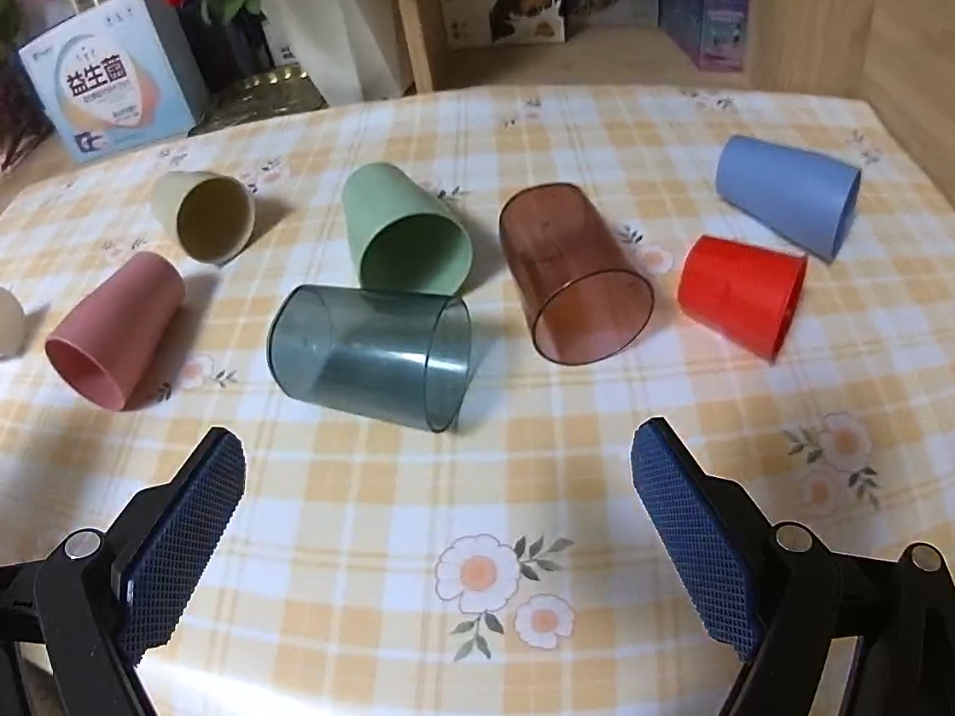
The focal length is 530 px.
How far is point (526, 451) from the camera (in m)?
0.257
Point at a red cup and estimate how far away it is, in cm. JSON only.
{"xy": [742, 292], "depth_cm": 24.4}
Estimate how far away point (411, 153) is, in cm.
47.5
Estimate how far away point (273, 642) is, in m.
0.202
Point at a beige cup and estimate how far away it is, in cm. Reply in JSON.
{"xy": [207, 211], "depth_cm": 39.6}
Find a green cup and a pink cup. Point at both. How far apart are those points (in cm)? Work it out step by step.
Green cup: pixel (410, 246), depth ≈ 35.8 cm
Pink cup: pixel (102, 346), depth ≈ 28.1 cm
Offset in the image plane ≈ 20.1 cm
Depth offset = 35.8 − 28.1 = 7.7 cm
Total distance = √(offset in the image plane² + depth offset²) = √(20.1² + 7.7²) = 21.5 cm
